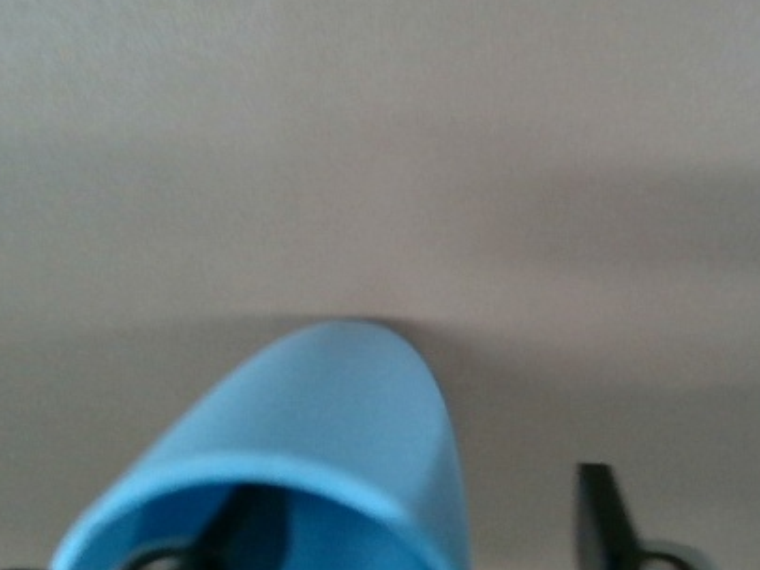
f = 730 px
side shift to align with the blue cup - Left 0.7 inches.
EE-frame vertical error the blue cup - Up 1.1 inches.
